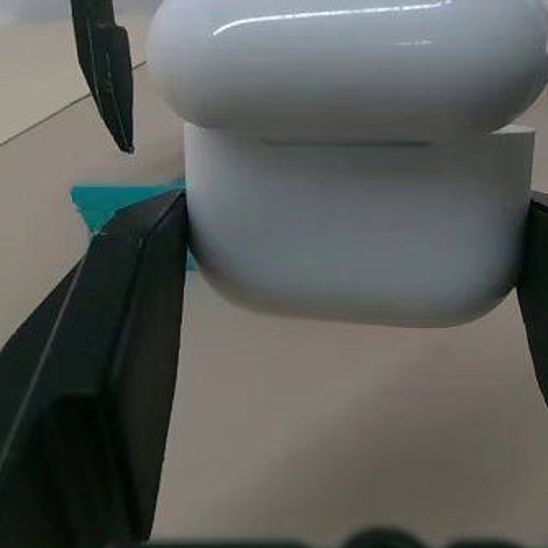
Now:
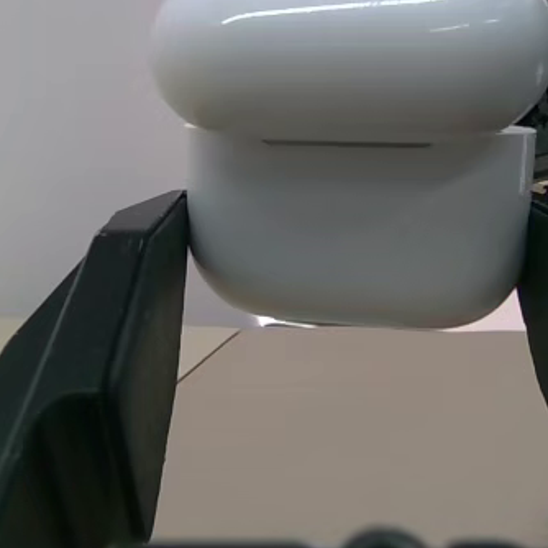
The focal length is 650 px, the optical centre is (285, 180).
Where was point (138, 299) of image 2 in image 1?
on the gripper
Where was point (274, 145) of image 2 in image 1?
moved
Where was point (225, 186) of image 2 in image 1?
moved
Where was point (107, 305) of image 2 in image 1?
on the gripper
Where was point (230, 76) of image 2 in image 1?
moved
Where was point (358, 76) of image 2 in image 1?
moved
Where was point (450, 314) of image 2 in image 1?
on the gripper
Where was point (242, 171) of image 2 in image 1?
moved
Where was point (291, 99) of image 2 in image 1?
moved
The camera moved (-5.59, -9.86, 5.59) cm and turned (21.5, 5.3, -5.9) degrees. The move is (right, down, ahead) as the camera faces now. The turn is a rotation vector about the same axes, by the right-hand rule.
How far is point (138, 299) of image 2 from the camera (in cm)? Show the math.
Match in image 1: it moves with the camera, so can't triangulate
Depth by eye ≈ 7.0 cm
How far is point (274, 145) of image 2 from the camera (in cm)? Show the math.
Match in image 1: it moved, so can't triangulate
Depth by eye ≈ 8.9 cm
